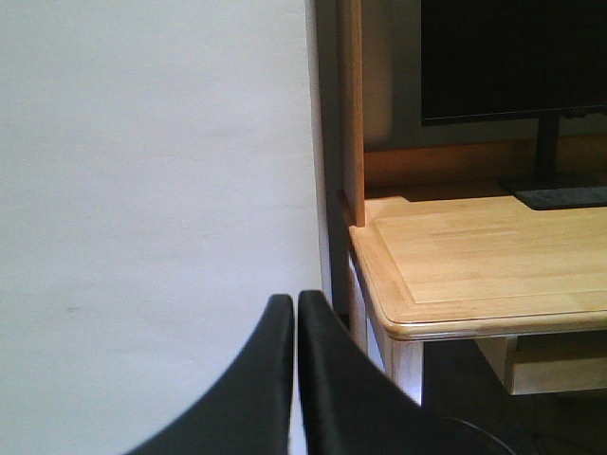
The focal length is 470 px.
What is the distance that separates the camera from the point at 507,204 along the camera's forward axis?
0.86 meters

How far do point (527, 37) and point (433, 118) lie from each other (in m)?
0.19

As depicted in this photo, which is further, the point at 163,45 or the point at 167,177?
the point at 167,177

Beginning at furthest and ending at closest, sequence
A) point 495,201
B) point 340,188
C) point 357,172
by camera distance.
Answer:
point 340,188 > point 495,201 > point 357,172

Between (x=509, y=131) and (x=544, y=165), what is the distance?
110 millimetres

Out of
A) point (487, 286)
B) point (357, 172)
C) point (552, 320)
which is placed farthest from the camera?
point (357, 172)

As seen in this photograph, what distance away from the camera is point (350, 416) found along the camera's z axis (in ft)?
0.22

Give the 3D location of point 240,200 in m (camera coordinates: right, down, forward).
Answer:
(-0.091, -0.013, 0.792)

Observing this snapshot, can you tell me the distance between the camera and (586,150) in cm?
100.3

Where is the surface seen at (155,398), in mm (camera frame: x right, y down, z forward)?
(-273, 374, 928)

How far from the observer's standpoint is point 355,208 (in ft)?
2.67

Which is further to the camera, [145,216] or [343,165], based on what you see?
[343,165]

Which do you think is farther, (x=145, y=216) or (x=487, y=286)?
(x=145, y=216)

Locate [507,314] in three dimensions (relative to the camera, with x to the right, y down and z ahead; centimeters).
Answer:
(23.8, 11.9, 52.9)

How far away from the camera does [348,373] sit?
0.08 meters

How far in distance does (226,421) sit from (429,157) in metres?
0.99

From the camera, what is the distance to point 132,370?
90.5cm

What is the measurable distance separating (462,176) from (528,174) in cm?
13.2

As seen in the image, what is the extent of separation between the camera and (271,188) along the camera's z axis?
0.78 m

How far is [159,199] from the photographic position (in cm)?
79.0

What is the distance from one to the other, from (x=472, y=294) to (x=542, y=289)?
8.2 cm

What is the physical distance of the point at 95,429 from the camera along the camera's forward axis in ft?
3.13

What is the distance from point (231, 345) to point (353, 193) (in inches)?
14.41
